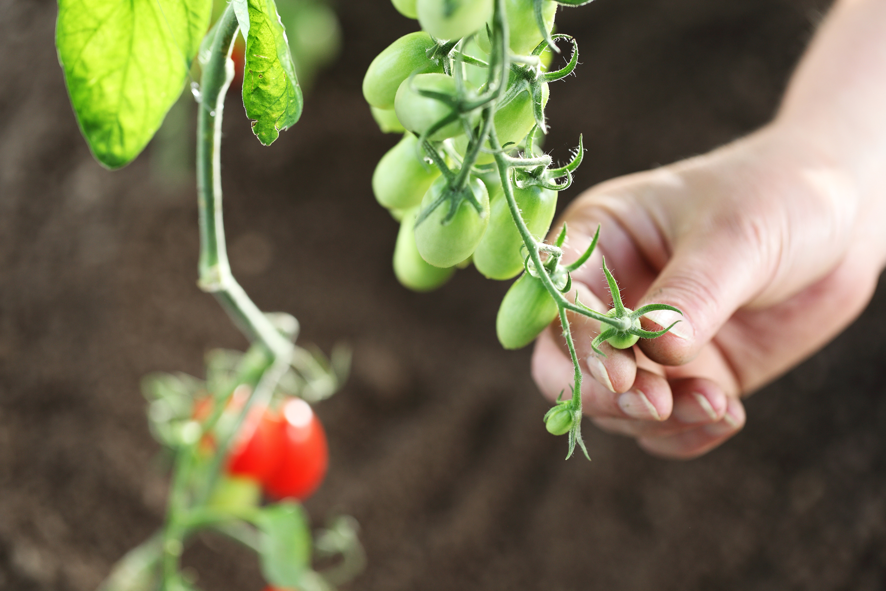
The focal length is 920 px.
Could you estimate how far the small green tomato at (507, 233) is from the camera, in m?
0.326
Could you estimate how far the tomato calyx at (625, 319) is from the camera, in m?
0.319
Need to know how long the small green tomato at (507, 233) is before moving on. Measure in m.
0.037
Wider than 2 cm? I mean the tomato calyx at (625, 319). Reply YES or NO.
YES
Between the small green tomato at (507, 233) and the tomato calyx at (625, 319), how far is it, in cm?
5.1
